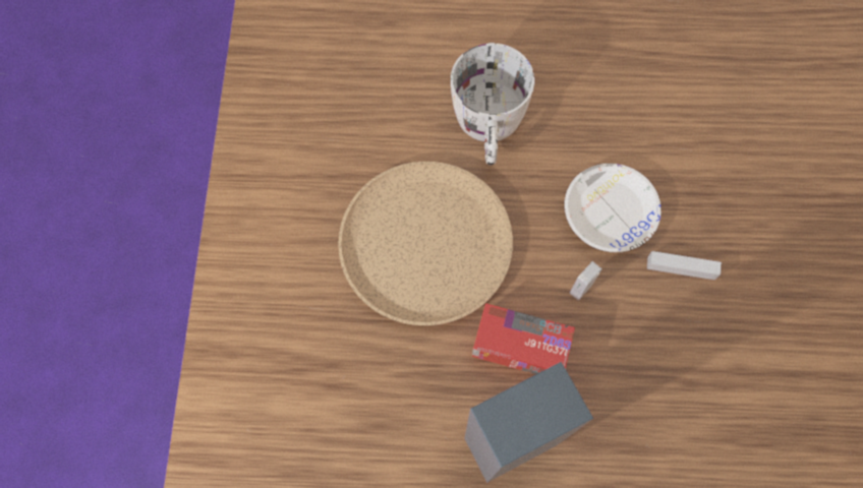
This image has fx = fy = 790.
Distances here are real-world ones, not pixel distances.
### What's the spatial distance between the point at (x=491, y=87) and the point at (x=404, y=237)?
18.4cm.

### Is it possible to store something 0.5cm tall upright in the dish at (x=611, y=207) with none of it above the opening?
Yes.

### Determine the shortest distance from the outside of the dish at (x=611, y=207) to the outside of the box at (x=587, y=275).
2.8cm.

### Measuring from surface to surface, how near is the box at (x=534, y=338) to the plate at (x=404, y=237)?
0.4cm.

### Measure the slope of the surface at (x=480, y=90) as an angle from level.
0°.

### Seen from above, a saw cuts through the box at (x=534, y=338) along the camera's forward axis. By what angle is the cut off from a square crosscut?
16°.

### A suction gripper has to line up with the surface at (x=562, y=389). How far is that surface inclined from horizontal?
0°.

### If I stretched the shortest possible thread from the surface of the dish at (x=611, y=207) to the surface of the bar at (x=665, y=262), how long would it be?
1.1cm.

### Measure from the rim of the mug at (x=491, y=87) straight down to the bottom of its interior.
5.9cm.

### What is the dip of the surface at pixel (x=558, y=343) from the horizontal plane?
0°.

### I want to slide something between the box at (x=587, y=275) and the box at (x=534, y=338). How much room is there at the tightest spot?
3.5cm.

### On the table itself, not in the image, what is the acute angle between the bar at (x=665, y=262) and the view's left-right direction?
10°.

